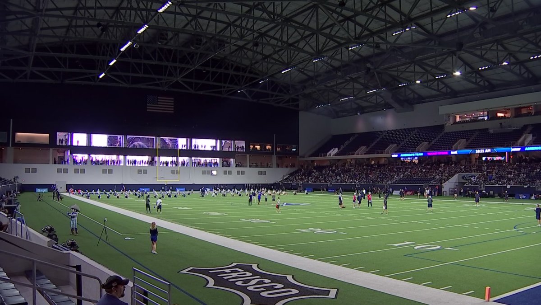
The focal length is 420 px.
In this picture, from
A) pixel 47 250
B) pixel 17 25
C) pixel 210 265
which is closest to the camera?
pixel 47 250

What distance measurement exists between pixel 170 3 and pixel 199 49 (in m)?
14.4

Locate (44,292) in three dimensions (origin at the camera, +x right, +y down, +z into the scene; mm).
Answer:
(-4099, 2539, 7656)

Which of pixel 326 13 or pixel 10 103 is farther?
pixel 10 103

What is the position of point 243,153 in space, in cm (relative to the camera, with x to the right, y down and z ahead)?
(-484, 24, 7481)

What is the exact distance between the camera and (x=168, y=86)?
6456 centimetres

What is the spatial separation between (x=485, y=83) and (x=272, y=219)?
43.3 meters

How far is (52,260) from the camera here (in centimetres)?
1066

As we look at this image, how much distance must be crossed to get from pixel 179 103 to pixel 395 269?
196ft

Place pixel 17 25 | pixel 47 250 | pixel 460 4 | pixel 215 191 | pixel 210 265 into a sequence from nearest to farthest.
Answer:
1. pixel 47 250
2. pixel 210 265
3. pixel 460 4
4. pixel 17 25
5. pixel 215 191

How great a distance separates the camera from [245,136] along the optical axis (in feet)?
245

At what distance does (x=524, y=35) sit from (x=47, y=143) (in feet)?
196

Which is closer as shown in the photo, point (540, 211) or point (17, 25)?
point (540, 211)

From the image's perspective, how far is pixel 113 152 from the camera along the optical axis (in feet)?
211

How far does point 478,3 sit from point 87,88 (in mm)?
51047

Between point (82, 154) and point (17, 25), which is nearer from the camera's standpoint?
point (17, 25)

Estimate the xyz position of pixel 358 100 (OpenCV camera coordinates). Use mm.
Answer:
(15266, -8948, 73375)

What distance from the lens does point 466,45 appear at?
1494 inches

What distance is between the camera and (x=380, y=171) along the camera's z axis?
214 ft

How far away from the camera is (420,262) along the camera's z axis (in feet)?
45.2

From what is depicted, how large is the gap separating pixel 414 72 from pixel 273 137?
34.8 m

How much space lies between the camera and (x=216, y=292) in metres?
10.5

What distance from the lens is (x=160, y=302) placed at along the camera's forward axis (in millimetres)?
9758
